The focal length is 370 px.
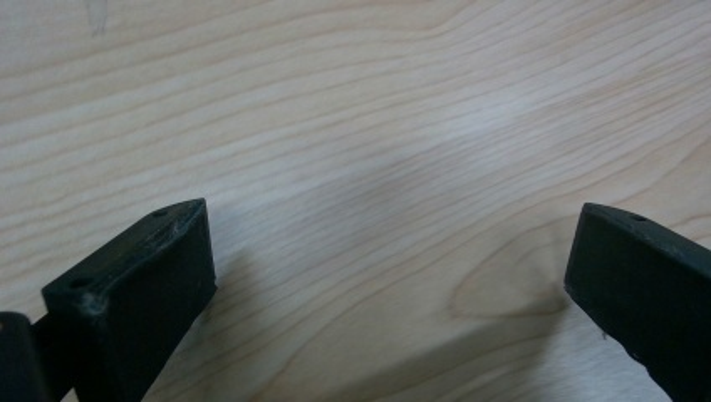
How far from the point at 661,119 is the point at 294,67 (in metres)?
0.128

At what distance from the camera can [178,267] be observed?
0.236 feet

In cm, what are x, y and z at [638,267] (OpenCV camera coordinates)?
(5.3, 1.2, 6.8)

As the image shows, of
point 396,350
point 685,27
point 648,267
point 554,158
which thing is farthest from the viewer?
point 685,27

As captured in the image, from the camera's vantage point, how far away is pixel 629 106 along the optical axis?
0.125 m

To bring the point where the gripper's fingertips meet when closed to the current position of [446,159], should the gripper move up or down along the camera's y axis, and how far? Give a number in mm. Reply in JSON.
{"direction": "up", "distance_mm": 21}

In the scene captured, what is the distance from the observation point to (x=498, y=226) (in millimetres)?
108

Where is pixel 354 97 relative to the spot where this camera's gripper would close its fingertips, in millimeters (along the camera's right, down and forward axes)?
(-10, -43, 13)

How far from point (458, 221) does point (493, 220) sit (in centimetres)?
1.1

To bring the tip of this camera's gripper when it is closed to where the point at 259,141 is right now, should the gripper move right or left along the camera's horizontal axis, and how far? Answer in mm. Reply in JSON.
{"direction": "left", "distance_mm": 41}

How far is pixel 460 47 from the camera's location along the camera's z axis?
5.35 inches

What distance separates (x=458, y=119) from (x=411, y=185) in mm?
30

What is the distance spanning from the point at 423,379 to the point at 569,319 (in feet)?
0.141

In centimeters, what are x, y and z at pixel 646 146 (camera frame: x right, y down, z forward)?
(9.6, -1.8, 11.9)

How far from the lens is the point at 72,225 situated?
10.8 centimetres

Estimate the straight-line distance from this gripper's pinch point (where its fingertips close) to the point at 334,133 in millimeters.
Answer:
35

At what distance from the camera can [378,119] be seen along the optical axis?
0.123 meters

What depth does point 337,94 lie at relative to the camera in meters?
0.127

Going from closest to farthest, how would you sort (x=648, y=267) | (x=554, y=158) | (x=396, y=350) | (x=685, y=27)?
(x=648, y=267)
(x=396, y=350)
(x=554, y=158)
(x=685, y=27)

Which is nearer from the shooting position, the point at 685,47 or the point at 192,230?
the point at 192,230

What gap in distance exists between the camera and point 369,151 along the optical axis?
11.8 centimetres

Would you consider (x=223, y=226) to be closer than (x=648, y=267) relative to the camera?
No

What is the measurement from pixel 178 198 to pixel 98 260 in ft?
0.175

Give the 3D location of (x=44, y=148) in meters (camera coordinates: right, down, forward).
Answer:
(-0.102, -0.018, 0.119)

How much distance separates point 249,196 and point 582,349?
102mm

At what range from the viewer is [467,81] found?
13.0 centimetres

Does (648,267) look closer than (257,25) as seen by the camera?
Yes
